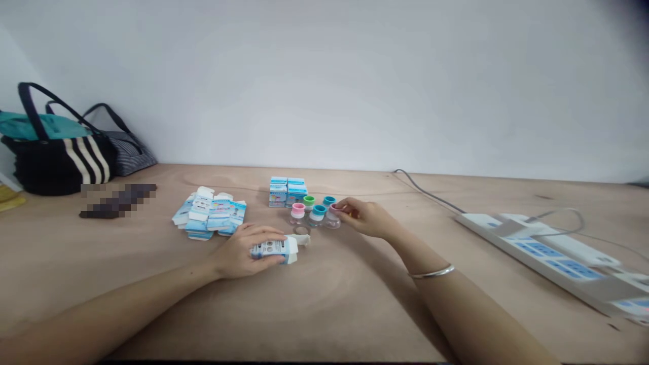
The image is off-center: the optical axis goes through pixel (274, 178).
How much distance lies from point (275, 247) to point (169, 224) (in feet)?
0.884

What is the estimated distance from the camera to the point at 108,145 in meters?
0.485

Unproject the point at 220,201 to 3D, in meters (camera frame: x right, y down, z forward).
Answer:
(-0.132, 0.074, 0.394)

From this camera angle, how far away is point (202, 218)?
331 mm

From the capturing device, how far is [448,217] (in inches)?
16.54

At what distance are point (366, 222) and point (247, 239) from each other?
0.657 feet

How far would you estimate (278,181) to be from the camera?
0.432 metres

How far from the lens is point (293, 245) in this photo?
279 mm

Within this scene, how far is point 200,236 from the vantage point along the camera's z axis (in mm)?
319

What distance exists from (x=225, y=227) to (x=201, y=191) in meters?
0.147

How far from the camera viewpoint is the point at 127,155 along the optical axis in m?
0.522

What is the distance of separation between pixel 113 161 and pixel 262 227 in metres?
0.559

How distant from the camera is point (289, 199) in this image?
0.414 m

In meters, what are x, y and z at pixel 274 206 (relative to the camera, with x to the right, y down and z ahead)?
(-0.002, 0.095, 0.427)

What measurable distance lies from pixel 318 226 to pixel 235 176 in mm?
366

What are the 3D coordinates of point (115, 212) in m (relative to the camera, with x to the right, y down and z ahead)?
(-0.413, 0.116, 0.419)

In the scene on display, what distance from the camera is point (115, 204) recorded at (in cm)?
41.7
